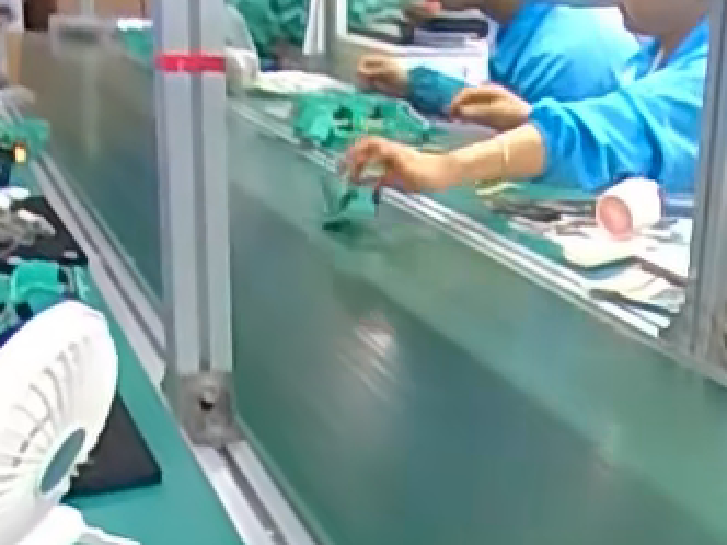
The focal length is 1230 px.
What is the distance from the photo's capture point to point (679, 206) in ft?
5.017

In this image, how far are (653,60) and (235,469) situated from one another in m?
1.352

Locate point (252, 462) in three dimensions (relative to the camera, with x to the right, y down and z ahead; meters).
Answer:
(-0.074, 0.128, 0.828)

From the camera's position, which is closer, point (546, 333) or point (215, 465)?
point (215, 465)

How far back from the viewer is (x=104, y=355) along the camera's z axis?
0.604 metres

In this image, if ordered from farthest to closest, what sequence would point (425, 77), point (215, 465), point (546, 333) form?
point (425, 77)
point (546, 333)
point (215, 465)

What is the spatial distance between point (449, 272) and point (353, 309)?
0.277 metres

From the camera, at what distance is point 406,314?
127.1 cm

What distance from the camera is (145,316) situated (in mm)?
1226

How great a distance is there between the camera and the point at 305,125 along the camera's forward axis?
2236 mm

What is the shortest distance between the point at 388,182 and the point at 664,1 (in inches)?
19.94

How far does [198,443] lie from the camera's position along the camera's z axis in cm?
85.6

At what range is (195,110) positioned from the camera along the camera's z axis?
2.829 ft

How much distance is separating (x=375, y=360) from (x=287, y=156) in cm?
121.0

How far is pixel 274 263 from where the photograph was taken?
1301 mm

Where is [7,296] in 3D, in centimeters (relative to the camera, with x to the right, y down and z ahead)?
(-30.7, 2.2, 108.6)

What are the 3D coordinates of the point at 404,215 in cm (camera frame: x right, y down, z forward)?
(5.5, -7.5, 165.2)

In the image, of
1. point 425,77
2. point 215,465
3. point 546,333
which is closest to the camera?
point 215,465

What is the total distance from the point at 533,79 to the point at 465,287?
3.320 ft

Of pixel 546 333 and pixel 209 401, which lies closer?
pixel 209 401

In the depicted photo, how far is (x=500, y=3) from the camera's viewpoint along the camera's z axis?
8.865 feet

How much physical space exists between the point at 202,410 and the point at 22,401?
0.320 metres

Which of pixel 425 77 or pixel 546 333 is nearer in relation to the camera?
pixel 546 333
